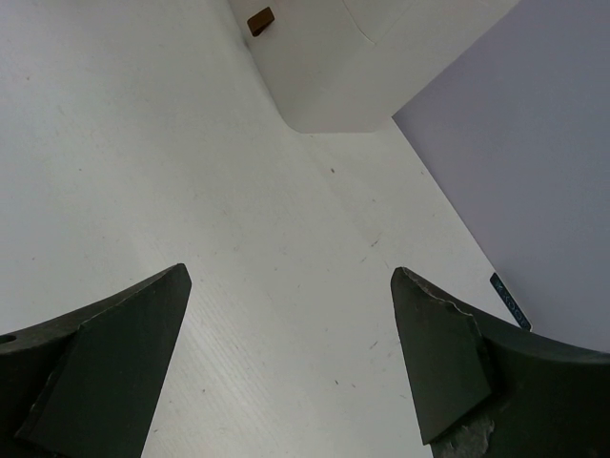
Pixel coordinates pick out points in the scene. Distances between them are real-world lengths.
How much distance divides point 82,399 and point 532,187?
625 millimetres

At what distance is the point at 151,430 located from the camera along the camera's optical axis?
267 mm

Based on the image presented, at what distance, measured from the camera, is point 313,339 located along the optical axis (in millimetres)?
375

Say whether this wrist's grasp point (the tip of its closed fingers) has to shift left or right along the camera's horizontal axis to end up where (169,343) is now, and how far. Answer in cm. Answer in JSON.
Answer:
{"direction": "left", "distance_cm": 4.2}

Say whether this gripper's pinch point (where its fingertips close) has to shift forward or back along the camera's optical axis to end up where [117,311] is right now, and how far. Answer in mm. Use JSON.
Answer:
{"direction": "back", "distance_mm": 53}

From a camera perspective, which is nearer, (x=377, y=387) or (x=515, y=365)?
(x=515, y=365)

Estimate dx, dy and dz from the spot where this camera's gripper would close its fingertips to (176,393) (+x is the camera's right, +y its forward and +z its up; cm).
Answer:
(-9.3, 13.7, -10.6)

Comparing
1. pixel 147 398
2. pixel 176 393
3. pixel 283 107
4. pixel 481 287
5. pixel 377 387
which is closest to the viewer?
pixel 147 398

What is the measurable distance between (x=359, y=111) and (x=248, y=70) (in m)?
0.158

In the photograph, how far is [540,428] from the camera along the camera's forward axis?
0.061 metres

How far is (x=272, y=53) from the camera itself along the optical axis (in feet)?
1.562

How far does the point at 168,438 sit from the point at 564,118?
59.3 centimetres

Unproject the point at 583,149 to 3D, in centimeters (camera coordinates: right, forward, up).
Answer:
(37.8, 50.0, 11.6)

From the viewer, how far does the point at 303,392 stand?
34.5cm

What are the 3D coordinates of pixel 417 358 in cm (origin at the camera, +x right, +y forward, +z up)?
(3.6, 11.9, -4.0)

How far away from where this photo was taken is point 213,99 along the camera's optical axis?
43.6 centimetres

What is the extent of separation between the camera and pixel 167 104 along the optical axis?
1.304 feet

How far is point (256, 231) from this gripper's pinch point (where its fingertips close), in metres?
0.248

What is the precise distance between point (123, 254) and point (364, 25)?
0.316 m

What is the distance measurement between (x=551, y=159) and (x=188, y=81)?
502mm

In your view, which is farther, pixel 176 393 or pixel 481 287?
pixel 481 287

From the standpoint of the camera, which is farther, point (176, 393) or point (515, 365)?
point (176, 393)

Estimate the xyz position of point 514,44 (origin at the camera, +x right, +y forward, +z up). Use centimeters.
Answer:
(28.7, 50.6, 26.1)

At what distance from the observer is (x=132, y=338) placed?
4.06 inches

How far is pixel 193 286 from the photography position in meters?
0.330

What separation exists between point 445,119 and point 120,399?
619 mm

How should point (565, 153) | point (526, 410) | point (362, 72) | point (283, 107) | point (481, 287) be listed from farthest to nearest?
point (481, 287) → point (565, 153) → point (283, 107) → point (362, 72) → point (526, 410)
